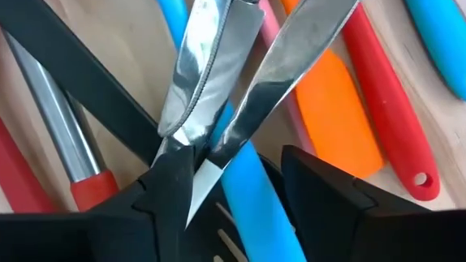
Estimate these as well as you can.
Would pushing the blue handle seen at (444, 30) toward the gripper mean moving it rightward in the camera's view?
No.
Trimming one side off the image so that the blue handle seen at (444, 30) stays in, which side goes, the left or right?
Left.
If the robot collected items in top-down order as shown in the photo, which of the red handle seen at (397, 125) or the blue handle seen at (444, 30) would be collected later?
The red handle.
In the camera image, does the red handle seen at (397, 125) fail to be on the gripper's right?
No.
